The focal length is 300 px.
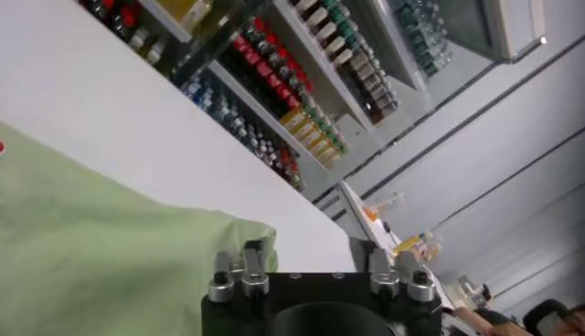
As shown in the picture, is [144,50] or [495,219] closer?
[144,50]

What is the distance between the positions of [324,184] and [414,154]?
1394 mm

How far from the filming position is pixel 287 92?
4.536 feet

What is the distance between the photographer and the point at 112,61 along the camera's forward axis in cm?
40.4

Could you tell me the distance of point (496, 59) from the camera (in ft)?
5.00

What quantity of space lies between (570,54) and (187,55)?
10.095ft

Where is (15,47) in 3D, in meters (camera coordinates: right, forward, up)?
(-0.258, 0.279, 0.117)

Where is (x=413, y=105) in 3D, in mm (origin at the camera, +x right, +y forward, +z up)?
(656, 1630, 366)

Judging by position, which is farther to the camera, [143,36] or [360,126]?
[360,126]

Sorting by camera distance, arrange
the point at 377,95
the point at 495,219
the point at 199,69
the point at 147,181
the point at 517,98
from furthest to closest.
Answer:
1. the point at 495,219
2. the point at 517,98
3. the point at 377,95
4. the point at 199,69
5. the point at 147,181

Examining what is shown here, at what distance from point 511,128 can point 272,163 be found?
2.52m

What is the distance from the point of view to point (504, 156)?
302.3 centimetres

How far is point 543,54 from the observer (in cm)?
243.6

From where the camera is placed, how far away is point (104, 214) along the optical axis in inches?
9.44

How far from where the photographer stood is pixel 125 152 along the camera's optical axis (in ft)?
1.03

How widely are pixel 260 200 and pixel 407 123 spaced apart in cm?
129.2

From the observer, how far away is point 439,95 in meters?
1.57

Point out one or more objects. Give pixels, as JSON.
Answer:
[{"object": "green cloth", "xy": [91, 246]}]
